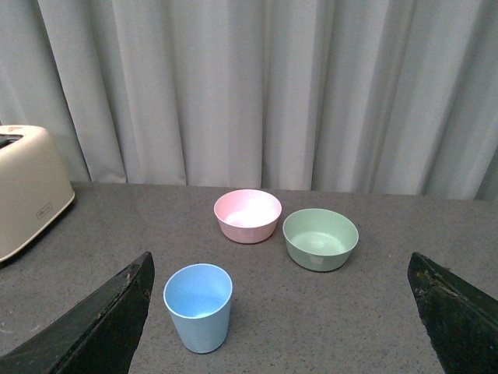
open gripper how much for the cup seen at 198,291 (inches)?
Answer:
2.7
